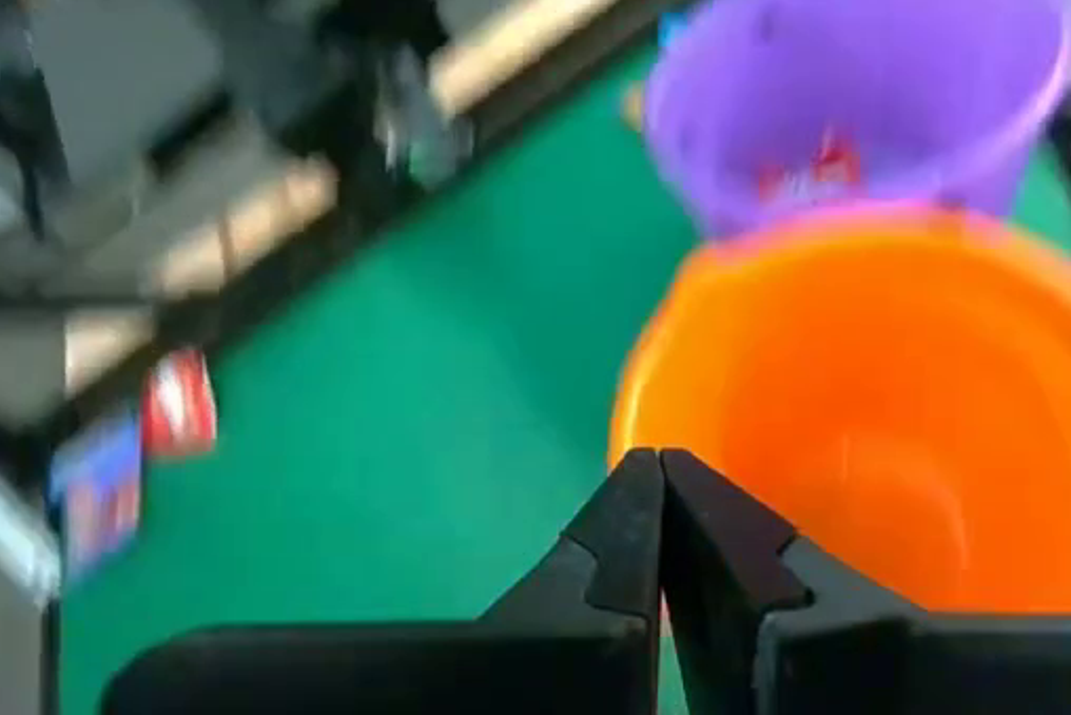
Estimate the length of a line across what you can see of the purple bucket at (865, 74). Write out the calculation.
Physical size ≈ 17.2 cm
Opposite edges: (644, 108), (1055, 108)
Apparent size = 1055 - 644 = 411 px
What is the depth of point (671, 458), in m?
0.101
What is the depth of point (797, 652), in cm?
5.2
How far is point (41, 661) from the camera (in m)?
0.473
